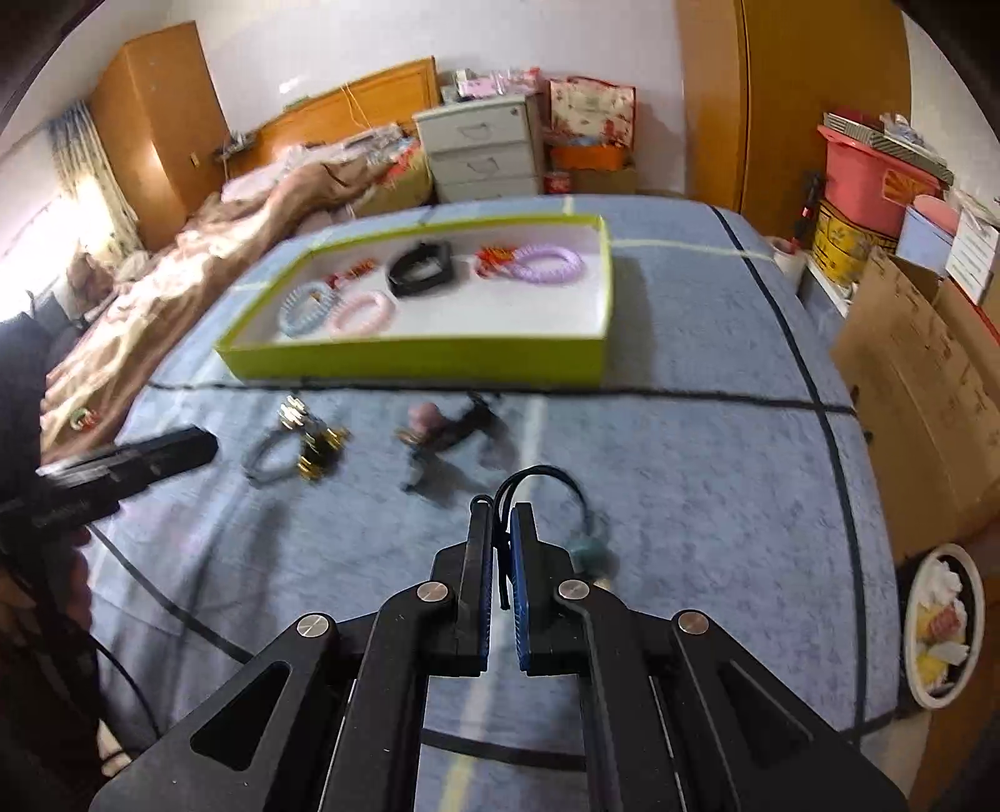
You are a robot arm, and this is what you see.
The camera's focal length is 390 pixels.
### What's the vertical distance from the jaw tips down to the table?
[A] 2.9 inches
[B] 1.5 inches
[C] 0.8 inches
[C] 0.8 inches

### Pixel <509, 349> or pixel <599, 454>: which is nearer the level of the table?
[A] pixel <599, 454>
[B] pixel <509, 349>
[A] pixel <599, 454>

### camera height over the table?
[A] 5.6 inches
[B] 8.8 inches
[A] 5.6 inches

